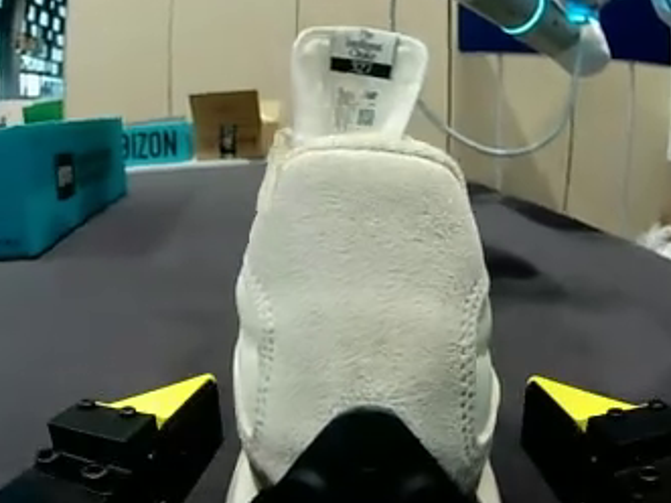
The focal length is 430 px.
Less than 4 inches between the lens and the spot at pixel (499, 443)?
No.

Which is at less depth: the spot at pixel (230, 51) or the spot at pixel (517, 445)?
The spot at pixel (517, 445).

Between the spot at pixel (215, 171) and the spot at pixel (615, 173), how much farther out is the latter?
~53.6 inches.

